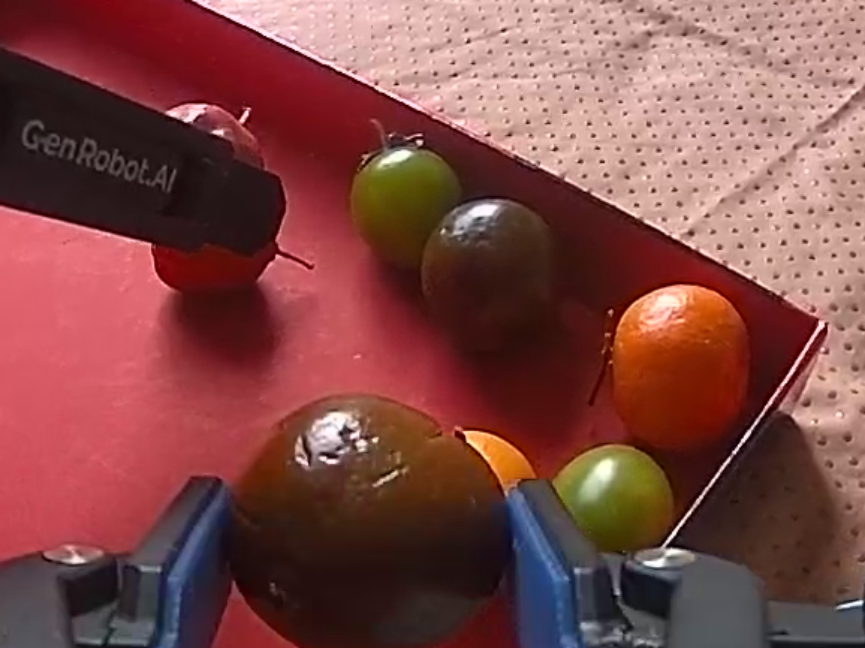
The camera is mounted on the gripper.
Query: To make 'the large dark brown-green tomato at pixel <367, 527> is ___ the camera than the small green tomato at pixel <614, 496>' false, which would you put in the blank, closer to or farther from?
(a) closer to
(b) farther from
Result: (b) farther from
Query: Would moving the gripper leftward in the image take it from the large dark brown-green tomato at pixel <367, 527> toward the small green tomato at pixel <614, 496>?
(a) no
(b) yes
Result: (a) no
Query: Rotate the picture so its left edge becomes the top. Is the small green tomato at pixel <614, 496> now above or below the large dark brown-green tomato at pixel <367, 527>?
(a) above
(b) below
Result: (b) below
